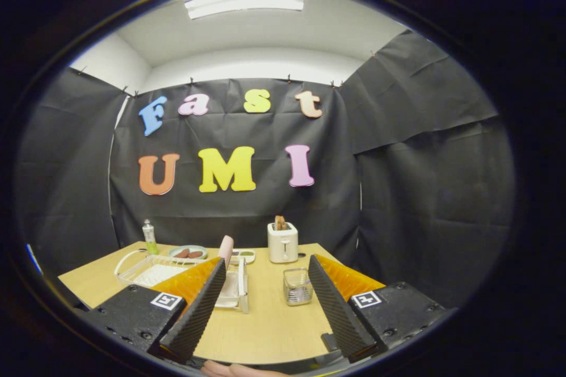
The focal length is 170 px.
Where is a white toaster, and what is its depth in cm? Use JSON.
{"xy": [282, 239], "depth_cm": 65.7}
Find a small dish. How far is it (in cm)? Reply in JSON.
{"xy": [194, 247], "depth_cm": 79.6}
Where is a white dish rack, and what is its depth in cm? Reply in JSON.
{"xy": [156, 267], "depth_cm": 49.0}
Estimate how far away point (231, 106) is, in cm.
98.8
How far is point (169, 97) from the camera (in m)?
0.923
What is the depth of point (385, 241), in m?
0.758
